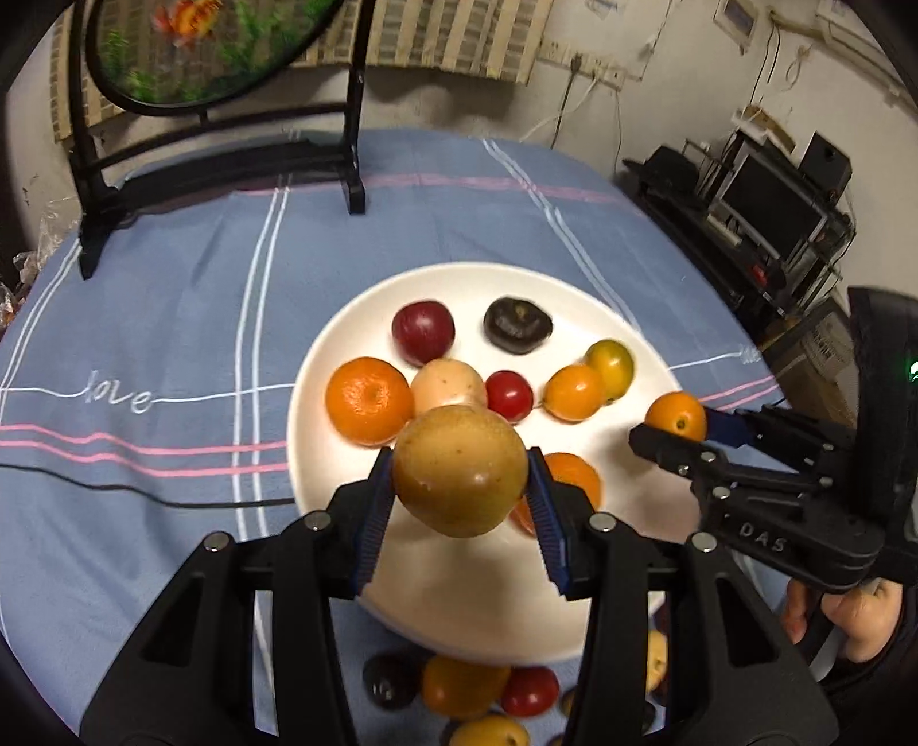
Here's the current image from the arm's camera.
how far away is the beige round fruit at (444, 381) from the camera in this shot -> 0.19 m.
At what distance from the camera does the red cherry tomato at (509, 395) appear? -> 0.20 m.
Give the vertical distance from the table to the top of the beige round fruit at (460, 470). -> 0.09 m.
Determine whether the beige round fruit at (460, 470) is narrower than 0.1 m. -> Yes.
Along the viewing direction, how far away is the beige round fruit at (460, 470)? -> 0.10 m.
